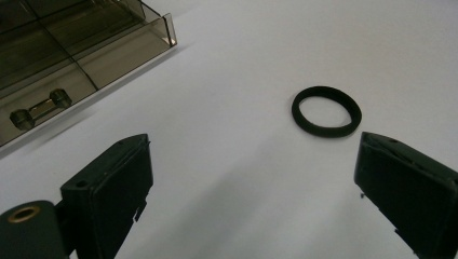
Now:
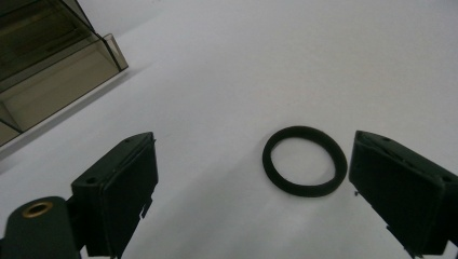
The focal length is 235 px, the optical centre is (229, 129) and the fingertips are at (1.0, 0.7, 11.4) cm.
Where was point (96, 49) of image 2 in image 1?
[149, 29]
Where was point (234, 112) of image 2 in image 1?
[267, 77]
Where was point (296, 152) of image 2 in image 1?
[319, 106]
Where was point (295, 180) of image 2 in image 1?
[319, 124]
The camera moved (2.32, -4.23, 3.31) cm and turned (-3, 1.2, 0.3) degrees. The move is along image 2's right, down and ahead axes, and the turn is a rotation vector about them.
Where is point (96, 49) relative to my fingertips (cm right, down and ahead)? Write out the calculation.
Match in image 1: (149, 29)
Lens distortion: small
Corrected for the turn = (149, 29) rotated by (3, -1.2, -0.3) degrees = (141, 14)
Parallax in x = 141 - 96 = 45 px
Pixels from centre = 141 - 229 = -88 px
Depth = (focal length * move right - pixels from centre * move ahead) / parallax = (235 * 2.32 - (-88) * 3.31) / 45 = (545.2 - (-291.28)) / 45 = 836.48 / 45 = 18.6 cm
Right of the camera ~ -10.6 cm
Down from the camera ~ -6.5 cm
Offset = (right, down, depth) - fingertips = (-10.6, -6.5, 18.6) - (1.0, 0.7, 11.4) = (-11.6, -7.2, 7.2) cm
Between the fingers? no
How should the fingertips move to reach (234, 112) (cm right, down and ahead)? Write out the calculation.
Match in image 1: (267, 77)
Lens distortion: small
Corrected for the turn = (267, 77) rotated by (3, -1.2, -0.3) degrees = (262, 64)
Parallax in y = 64 - 112 = -48 px
Pixels from centre = 64 - 129 = -65 px
Depth = (focal length * move down - pixels from centre * move ahead) / parallax = (235 * (-4.23) - (-65) * 3.31) / (-48) = (-994.05 - (-215.15)) / (-48) = -778.9 / (-48) = 16.2 cm
Right of the camera = (x - centre x) * depth / focal length = (234 - 229) * 16.2 / 235 = 0.3 cm
Down from the camera = (y - centre y) * depth / focal length = (112 - 129) * 16.2 / 235 = -1.2 cm
Offset = (right, down, depth) - fingertips = (0.3, -1.2, 16.2) - (1.0, 0.7, 11.4) = (-0.7, -1.9, 4.8) cm
Between the fingers? no
